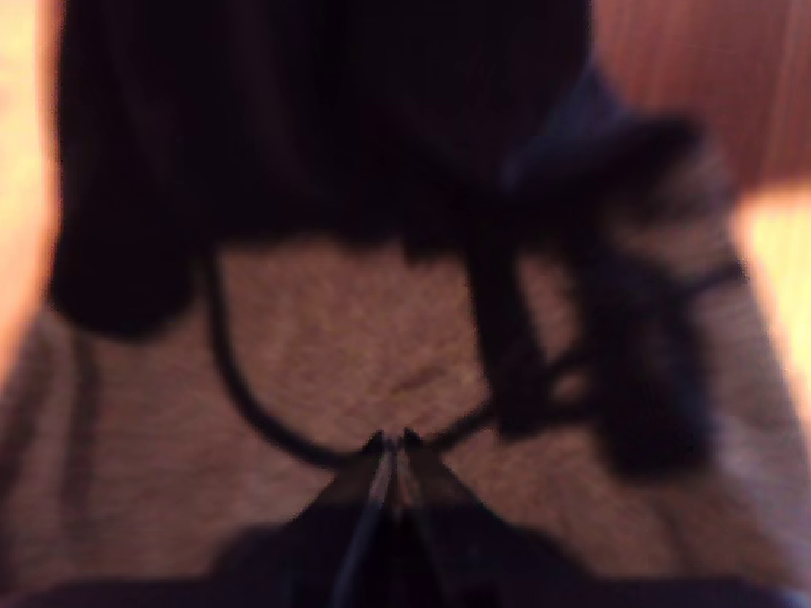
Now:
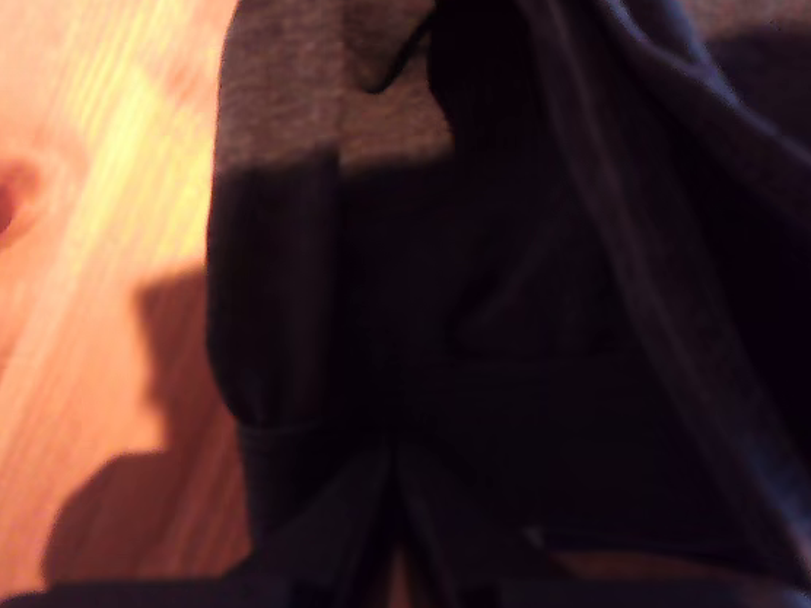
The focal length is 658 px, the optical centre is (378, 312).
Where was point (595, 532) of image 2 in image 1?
out of view
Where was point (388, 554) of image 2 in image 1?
on the gripper
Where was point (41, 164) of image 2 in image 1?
out of view
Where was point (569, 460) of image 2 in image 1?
out of view
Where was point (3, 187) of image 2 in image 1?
out of view
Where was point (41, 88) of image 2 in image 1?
out of view
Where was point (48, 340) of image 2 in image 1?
out of view
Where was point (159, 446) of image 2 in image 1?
out of view
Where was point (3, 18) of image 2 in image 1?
out of view
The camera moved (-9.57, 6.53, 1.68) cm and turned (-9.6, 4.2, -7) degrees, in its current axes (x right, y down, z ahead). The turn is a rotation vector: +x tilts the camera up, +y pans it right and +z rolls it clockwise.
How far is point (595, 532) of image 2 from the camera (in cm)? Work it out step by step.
In image 1: out of view, so can't triangulate
Depth ≈ 14.2 cm
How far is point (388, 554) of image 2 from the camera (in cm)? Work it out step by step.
In image 1: it moves with the camera, so can't triangulate
Depth ≈ 11.4 cm
